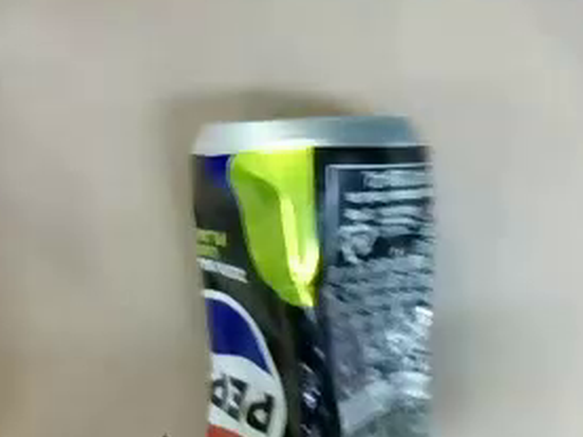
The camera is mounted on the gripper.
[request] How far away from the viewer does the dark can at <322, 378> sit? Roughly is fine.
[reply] 147 millimetres
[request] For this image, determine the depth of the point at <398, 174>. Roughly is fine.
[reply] 149 millimetres
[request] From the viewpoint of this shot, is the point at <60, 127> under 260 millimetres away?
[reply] yep
